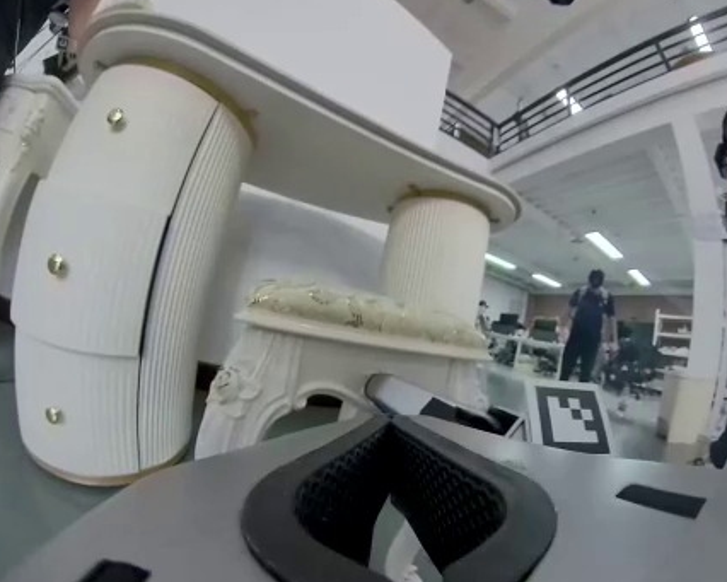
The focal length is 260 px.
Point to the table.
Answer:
(139,282)

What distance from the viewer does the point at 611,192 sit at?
2.233 metres

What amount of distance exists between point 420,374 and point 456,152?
122.51 inches

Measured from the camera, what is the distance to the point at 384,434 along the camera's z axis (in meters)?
0.097

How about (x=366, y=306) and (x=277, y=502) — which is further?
(x=366, y=306)

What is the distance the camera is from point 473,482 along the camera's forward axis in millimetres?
58

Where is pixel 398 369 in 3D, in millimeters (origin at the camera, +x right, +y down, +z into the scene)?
(30, 70, 221)

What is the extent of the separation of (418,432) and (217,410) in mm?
162

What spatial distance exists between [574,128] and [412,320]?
3130 millimetres

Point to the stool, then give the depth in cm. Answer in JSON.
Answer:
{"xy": [345, 316], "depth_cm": 20.0}

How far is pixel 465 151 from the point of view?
8.774 ft

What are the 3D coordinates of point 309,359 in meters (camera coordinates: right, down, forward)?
(-0.042, 0.052, 0.193)

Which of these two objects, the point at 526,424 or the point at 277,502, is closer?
the point at 277,502

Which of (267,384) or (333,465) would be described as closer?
(333,465)

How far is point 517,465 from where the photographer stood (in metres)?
0.062

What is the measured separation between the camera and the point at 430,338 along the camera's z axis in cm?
22.8

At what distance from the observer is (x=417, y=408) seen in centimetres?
17.0

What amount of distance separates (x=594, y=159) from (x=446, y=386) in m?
3.106

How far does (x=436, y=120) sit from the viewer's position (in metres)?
0.858
